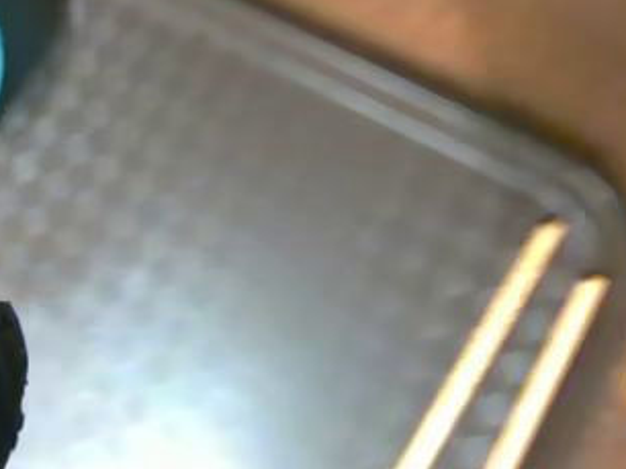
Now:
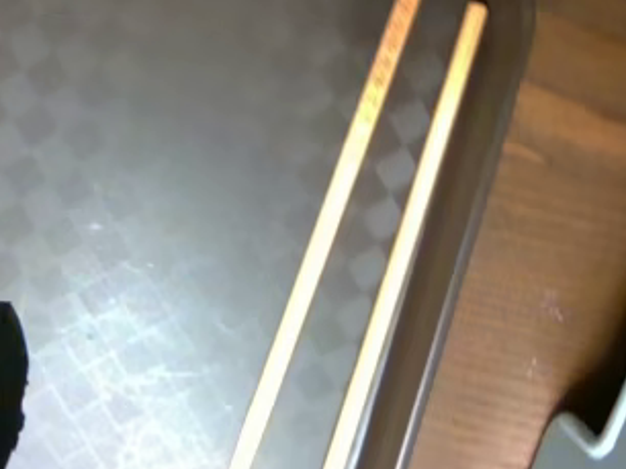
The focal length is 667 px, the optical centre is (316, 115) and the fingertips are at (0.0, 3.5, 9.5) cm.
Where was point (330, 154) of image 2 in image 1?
[438, 379]
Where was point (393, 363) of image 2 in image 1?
out of view
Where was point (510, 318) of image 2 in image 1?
out of view
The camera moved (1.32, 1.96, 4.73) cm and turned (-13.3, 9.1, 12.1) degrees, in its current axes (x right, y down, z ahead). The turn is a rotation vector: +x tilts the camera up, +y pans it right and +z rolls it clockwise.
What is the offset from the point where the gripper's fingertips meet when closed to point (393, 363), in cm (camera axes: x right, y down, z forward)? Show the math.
In image 1: out of view, so can't triangulate
Depth ≈ 23.4 cm
Right of the camera = (x - centre x) · depth / focal length = (393 - 316) · 23.4 / 667 = 2.7 cm
Down from the camera = (y - centre y) · depth / focal length = (363 - 115) · 23.4 / 667 = 8.7 cm
Offset = (right, down, depth) - fingertips = (2.7, 8.7, 23.4) - (0.0, 3.5, 9.5) = (2.7, 5.2, 13.9) cm
Would closing now pinch that exact spot? no
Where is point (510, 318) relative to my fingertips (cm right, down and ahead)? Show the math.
In image 1: out of view, so can't triangulate
Depth ≈ 23.3 cm
Right of the camera = (x - centre x) · depth / focal length = (510 - 316) · 23.3 / 667 = 6.8 cm
Down from the camera = (y - centre y) · depth / focal length = (318 - 115) · 23.3 / 667 = 7.1 cm
Offset = (right, down, depth) - fingertips = (6.8, 7.1, 23.3) - (0.0, 3.5, 9.5) = (6.8, 3.6, 13.8) cm
Would closing now pinch that exact spot? no
